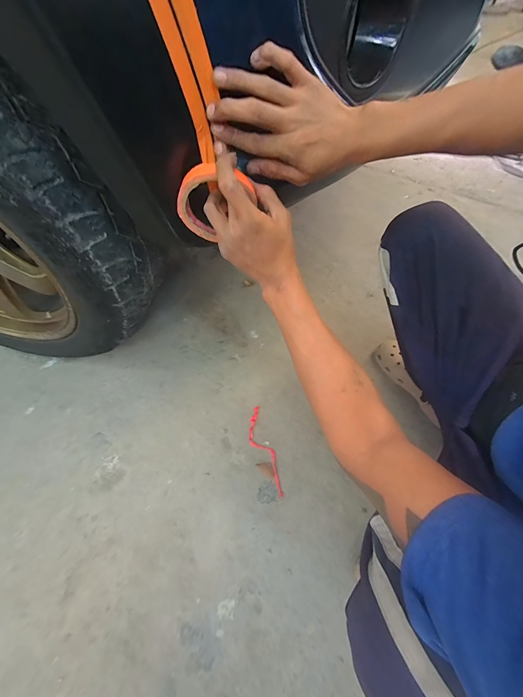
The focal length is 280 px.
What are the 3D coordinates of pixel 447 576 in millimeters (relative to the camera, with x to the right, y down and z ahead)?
(123, 151, 184)

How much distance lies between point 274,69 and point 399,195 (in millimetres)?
1180

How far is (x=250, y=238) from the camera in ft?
1.06

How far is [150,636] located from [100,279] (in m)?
0.61

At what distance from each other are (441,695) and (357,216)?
4.035ft

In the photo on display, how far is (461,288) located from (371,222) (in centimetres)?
85.2

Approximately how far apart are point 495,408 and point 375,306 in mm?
543

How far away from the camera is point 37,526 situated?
22.29 inches

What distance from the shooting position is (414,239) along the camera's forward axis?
41.3cm

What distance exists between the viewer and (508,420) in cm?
34.5

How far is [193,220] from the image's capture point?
0.36m

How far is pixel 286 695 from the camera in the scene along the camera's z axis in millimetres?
445

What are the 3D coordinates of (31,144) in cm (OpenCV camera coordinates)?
(-27.5, -24.4, 33.2)

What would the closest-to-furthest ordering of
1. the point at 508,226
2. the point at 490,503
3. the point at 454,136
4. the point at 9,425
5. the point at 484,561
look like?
the point at 484,561 < the point at 490,503 < the point at 454,136 < the point at 9,425 < the point at 508,226

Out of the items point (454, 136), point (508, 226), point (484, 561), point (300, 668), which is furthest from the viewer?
point (508, 226)

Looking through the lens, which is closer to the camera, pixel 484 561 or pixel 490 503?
pixel 484 561

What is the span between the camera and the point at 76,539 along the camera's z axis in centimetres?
55.8

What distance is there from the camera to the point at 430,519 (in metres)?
0.21

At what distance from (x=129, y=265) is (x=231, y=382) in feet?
1.23

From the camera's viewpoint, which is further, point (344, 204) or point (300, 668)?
point (344, 204)

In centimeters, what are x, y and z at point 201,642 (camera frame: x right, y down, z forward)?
(-10.3, 50.3, 47.5)

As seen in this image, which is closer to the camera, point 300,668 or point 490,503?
point 490,503

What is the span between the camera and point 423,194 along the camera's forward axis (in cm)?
127.0
